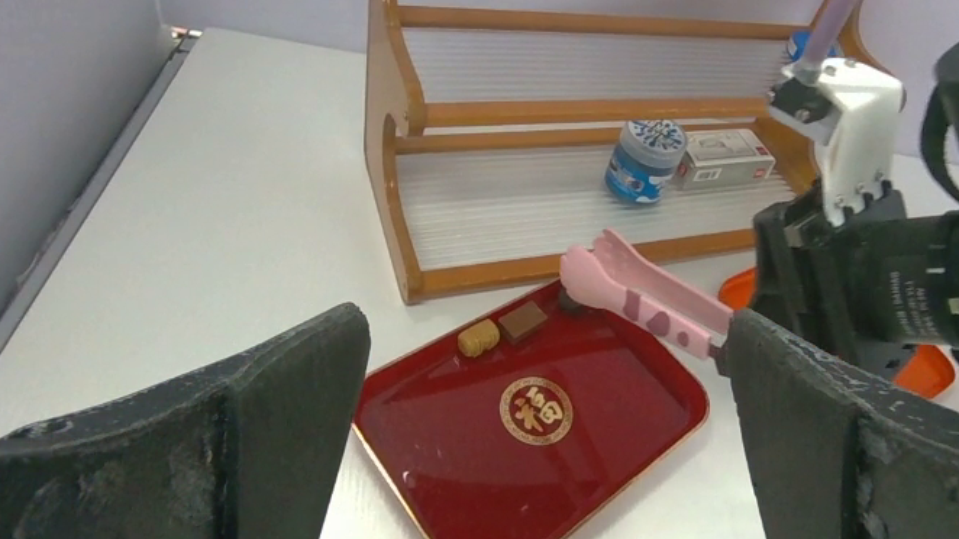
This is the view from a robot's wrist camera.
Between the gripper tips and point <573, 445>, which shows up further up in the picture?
The gripper tips
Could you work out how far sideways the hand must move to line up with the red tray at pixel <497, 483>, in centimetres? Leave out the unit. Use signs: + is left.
4.4
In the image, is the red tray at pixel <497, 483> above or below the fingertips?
Below
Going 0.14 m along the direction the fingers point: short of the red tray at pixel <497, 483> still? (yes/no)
No
